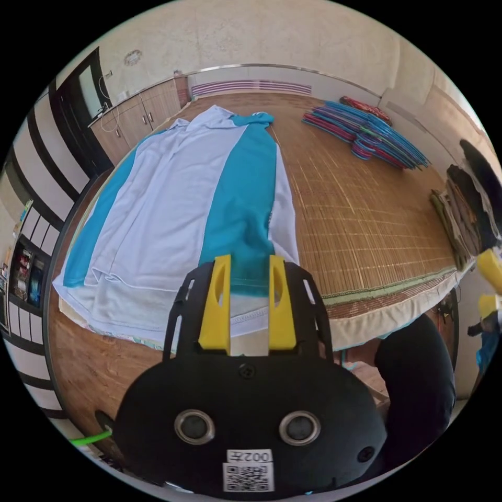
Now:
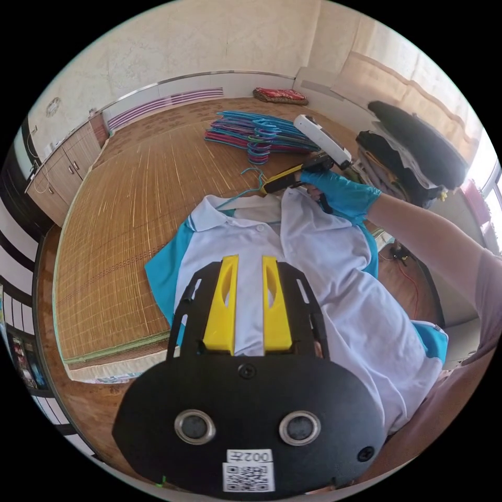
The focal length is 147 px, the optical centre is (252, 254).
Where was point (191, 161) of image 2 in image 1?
[291, 132]
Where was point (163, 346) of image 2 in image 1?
hidden
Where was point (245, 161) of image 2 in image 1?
[348, 151]
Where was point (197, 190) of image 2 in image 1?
[301, 155]
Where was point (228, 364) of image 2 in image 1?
on the gripper
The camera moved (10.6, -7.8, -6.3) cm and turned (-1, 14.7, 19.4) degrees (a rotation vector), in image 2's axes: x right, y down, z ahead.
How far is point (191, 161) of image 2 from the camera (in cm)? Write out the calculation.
Same point in image 1: (291, 132)
Lens distortion: too large to triangulate
Depth by eye ≈ 42.9 cm
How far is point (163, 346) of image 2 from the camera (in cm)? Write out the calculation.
Same point in image 1: hidden, so can't triangulate
Depth by eye ≈ 20.4 cm
